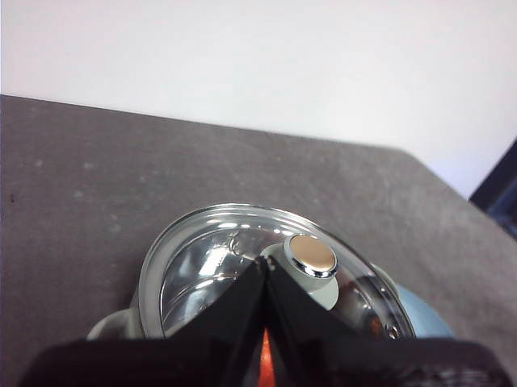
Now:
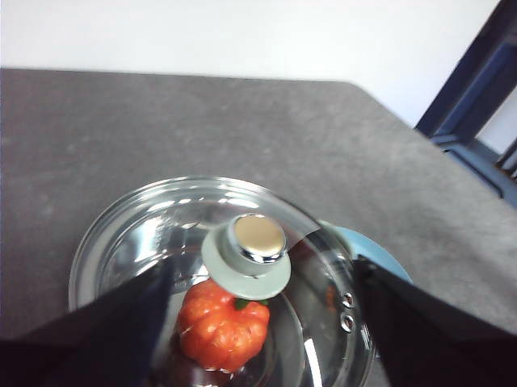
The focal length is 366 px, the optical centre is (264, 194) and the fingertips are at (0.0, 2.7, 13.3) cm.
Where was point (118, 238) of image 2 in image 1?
[184, 246]
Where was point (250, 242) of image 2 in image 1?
[304, 256]
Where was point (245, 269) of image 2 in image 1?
[298, 281]
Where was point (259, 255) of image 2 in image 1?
[311, 269]
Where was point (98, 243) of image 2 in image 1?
[168, 248]
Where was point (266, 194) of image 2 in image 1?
[317, 230]
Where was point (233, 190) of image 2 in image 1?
[287, 223]
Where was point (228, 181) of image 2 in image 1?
[283, 213]
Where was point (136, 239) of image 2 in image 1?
[199, 254]
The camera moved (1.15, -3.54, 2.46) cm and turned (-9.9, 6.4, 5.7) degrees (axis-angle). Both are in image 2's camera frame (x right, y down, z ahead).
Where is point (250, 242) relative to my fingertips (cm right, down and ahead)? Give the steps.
Match in image 1: (304, 256)
Lens distortion: small
With the camera's turn undone = (304, 256) rotated by (9.9, -6.4, -5.7) degrees = (265, 190)
Shift in y = 190 - 242 = -52 px
Pixels from centre = 190 - 194 = -4 px
Depth = (focal length * move down - pixels from centre * move ahead) / shift = (366 * (-3.54) - (-4) * 2.46) / (-52) = (-1295.64 - (-9.84)) / (-52) = -1285.8 / (-52) = 24.7 cm
Right of the camera = (x - centre x) * depth / focal length = (250 - 264) * 24.7 / 366 = -0.9 cm
Down from the camera = (y - centre y) * depth / focal length = (242 - 194) * 24.7 / 366 = 3.2 cm
Offset = (right, down, depth) - fingertips = (-0.9, 3.2, 24.7) - (0.0, 2.7, 13.3) = (-0.9, 0.5, 11.4) cm
Between the fingers? no
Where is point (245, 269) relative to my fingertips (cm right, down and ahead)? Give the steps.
Match in image 1: (298, 281)
Lens distortion: small
With the camera's turn undone = (298, 281) rotated by (9.9, -6.4, -5.7) degrees = (262, 214)
Shift in y = 214 - 269 = -55 px
Pixels from centre = 214 - 194 = 20 px
Depth = (focal length * move down - pixels from centre * move ahead) / shift = (366 * (-3.54) - 20 * 2.46) / (-55) = (-1295.64 - 49.2) / (-55) = -1344.84 / (-55) = 24.5 cm
Right of the camera = (x - centre x) * depth / focal length = (245 - 264) * 24.5 / 366 = -1.3 cm
Down from the camera = (y - centre y) * depth / focal length = (269 - 194) * 24.5 / 366 = 5.0 cm
Offset = (right, down, depth) - fingertips = (-1.3, 5.0, 24.5) - (0.0, 2.7, 13.3) = (-1.3, 2.3, 11.2) cm
Between the fingers? no
